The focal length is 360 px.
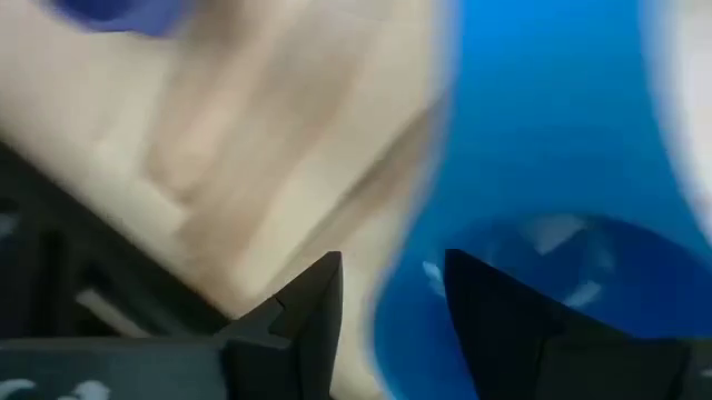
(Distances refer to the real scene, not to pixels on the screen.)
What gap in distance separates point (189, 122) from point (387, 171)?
3.08 inches

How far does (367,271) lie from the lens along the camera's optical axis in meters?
0.14

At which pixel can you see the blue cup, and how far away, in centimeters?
(556,167), 11.6 centimeters

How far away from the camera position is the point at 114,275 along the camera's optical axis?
0.15 meters

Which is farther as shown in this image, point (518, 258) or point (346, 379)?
point (346, 379)

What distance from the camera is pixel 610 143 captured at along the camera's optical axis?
4.35 inches

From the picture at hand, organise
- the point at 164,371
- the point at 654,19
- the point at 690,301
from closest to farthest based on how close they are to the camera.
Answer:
1. the point at 164,371
2. the point at 654,19
3. the point at 690,301

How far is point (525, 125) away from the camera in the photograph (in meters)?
0.11

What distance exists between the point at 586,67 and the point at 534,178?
0.117 feet

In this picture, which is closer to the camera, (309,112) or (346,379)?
(309,112)

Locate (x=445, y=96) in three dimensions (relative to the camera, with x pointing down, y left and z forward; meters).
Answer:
(-0.034, -0.027, 0.114)

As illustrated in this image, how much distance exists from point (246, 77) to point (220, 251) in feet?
0.24

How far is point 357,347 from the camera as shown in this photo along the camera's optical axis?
0.522ft

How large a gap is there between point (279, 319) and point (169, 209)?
0.373 feet

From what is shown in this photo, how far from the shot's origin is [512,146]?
0.12 metres

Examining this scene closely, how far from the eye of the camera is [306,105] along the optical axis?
0.13 m

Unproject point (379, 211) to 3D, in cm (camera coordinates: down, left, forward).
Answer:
(0.3, -0.8, 13.3)

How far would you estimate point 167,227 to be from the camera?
0.517ft
